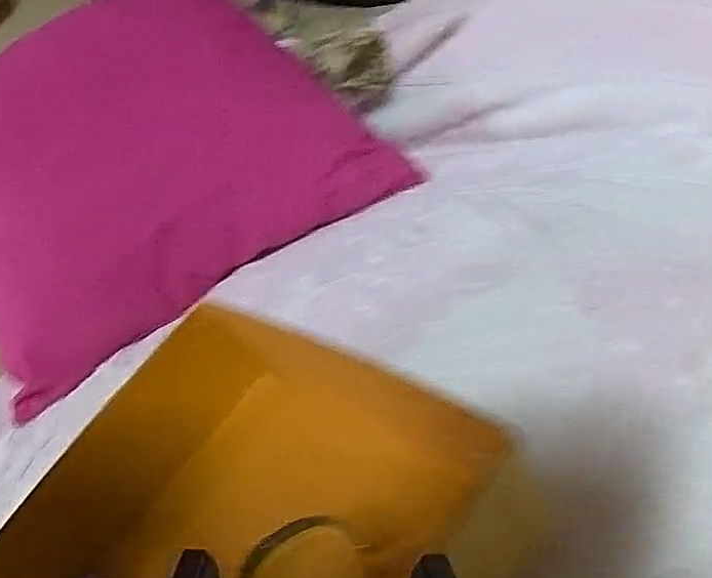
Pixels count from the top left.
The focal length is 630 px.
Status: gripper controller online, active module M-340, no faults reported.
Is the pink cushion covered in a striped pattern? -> No, it is plain.
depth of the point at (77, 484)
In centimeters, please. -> 28.4
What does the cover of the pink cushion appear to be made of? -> It appears to be made of woven fabric.
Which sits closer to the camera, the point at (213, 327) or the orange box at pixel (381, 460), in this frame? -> orange box at pixel (381, 460)
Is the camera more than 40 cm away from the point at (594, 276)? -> Nope.
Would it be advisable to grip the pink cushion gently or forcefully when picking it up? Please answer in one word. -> Gently
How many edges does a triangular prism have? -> Nine edges
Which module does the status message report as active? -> M-340
